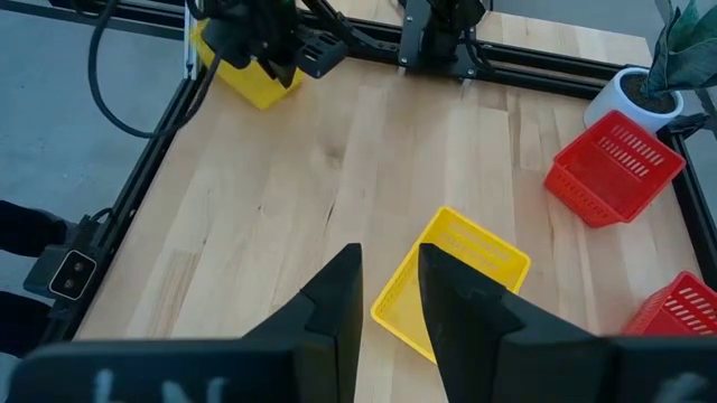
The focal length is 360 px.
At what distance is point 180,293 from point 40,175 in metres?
1.486

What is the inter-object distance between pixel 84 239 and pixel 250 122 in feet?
0.813

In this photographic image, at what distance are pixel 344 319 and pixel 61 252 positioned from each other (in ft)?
1.356

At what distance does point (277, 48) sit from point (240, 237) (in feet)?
0.736

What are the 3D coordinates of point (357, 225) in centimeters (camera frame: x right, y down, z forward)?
(0.0, 3.1, 45.8)

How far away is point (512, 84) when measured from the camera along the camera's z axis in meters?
0.601

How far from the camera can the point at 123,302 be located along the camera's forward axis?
39.3 centimetres

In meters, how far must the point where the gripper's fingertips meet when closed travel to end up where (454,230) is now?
0.341

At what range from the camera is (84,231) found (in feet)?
1.272

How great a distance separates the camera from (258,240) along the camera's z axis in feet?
1.438

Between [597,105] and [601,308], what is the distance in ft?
1.017

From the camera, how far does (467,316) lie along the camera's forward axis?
0.232 ft

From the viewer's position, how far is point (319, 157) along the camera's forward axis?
0.503 m

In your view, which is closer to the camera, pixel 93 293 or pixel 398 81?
pixel 93 293

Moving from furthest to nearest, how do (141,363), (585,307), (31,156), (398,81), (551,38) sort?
(31,156)
(551,38)
(398,81)
(585,307)
(141,363)

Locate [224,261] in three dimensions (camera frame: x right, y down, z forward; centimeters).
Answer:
(-15.6, 7.0, 42.3)

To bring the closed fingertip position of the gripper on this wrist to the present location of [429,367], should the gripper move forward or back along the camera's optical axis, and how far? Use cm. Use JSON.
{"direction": "forward", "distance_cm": 27.6}

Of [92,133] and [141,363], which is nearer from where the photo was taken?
[141,363]

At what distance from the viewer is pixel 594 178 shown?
1.706ft

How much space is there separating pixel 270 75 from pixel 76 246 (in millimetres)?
299

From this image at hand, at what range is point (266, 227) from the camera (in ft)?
1.467

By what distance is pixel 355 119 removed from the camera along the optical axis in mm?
541

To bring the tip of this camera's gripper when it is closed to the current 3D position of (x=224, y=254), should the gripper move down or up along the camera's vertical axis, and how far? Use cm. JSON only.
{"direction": "down", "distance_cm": 4.4}

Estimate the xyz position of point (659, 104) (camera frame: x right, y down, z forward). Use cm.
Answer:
(42.4, -13.6, 50.7)

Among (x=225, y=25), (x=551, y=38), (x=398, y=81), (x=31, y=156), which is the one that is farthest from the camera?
(x=31, y=156)

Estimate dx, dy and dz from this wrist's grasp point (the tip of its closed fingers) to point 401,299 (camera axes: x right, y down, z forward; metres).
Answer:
(0.039, 0.095, 0.310)
